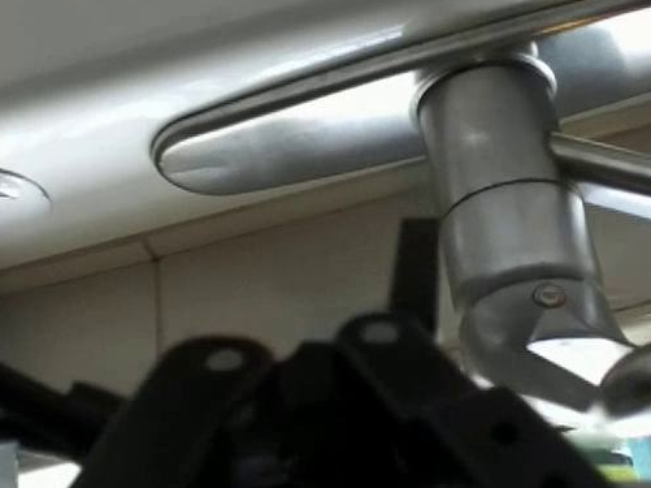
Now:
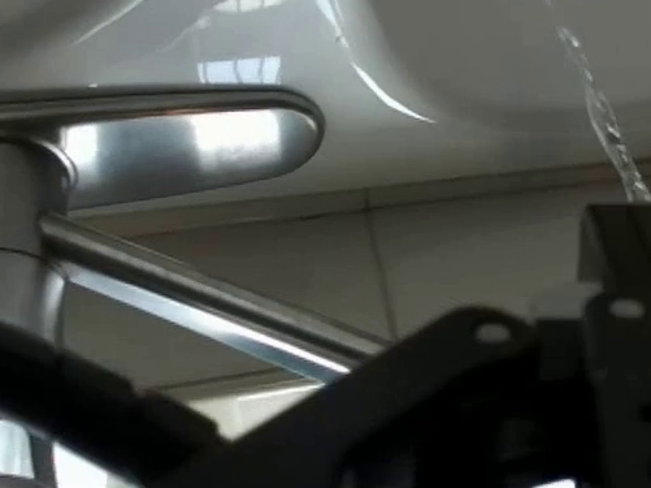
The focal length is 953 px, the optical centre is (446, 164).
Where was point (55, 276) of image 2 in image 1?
[575, 198]
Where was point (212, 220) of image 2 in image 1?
out of view
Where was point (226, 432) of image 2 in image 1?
out of view
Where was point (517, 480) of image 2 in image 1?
on the gripper
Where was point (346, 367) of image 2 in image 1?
out of view
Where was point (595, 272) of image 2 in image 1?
on the gripper
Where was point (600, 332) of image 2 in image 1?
on the gripper
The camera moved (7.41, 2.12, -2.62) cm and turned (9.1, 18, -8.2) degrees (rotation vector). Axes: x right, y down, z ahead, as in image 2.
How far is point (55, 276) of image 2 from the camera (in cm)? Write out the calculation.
Match in image 1: (575, 198)
Lens distortion: small
Corrected for the turn = (575, 198) rotated by (-9.1, -18, 8.2) degrees = (255, 350)
Shift in x = 255 - 55 = 200 px
Pixels from centre = 255 - 446 = -191 px
Depth = (focal length * move right - pixels from centre * move ahead) / shift = (953 * 7.41 - (-191) * (-2.62)) / 200 = (7061.73 - 500.42) / 200 = 6561.31 / 200 = 32.8 cm
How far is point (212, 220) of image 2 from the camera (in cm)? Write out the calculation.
Match in image 1: out of view, so can't triangulate
Depth by eye ≈ 42.7 cm
